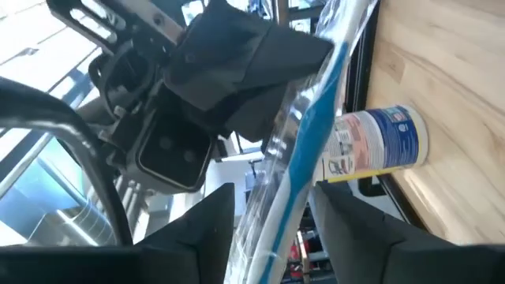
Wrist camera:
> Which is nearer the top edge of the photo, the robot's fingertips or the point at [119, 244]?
the robot's fingertips
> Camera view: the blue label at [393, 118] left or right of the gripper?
right
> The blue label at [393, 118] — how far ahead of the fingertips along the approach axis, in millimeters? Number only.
277
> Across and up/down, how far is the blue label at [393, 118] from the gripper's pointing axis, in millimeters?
right by 198, down by 39
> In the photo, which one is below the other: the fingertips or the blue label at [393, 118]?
the fingertips
